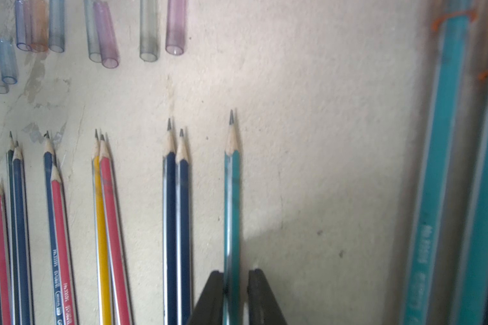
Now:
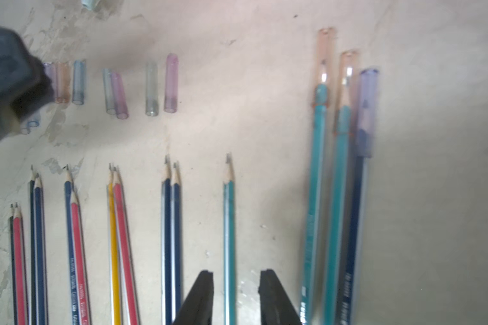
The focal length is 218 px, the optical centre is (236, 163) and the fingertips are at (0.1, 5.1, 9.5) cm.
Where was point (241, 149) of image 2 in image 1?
[286, 108]
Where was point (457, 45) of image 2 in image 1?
out of view
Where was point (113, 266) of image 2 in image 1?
[101, 265]
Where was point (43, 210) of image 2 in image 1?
[25, 187]
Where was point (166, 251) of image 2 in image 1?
[170, 256]
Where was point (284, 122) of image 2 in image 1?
[366, 58]
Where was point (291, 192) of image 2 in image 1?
[375, 179]
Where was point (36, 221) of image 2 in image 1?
[15, 200]
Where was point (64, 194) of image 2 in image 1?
[44, 169]
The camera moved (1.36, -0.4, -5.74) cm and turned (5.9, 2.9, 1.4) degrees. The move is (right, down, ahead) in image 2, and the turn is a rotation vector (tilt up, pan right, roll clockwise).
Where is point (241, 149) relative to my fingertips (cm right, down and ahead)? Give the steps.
Match in image 1: (286, 108)
Lens distortion: small
Without the rotation = (286, 108) rotated by (-5.9, -2.9, -1.4) degrees = (273, 131)
Parallax in x = 273 − 241 = 32 px
Pixels from centre = 273 − 236 = 37 px
Depth = (focal length × move right − pixels from centre × move ahead) ÷ parallax = (218 × 1.36 − 37 × (-5.74)) ÷ 32 = (296.48 − (-212.38)) ÷ 32 = 508.86 ÷ 32 = 15.9 cm
Right of the camera = (x − centre x) × depth ÷ focal length = (241 − 236) × 15.9 ÷ 218 = 0.4 cm
Down from the camera = (y − centre y) × depth ÷ focal length = (149 − 163) × 15.9 ÷ 218 = -1.0 cm
Offset = (right, down, depth) − fingertips = (0.4, -1.0, 15.9) − (0.1, 5.1, 9.5) = (0.3, -6.1, 6.4) cm
Between the fingers? no
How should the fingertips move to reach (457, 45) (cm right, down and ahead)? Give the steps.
Match in image 1: out of view, so can't triangulate
Depth ≈ 11.7 cm
Right of the camera ≈ 11.9 cm
Down from the camera ≈ -5.9 cm
Offset = (right, down, depth) − fingertips = (11.9, -5.9, 11.7) − (0.1, 5.1, 9.5) = (11.8, -11.0, 2.2) cm
Between the fingers? no
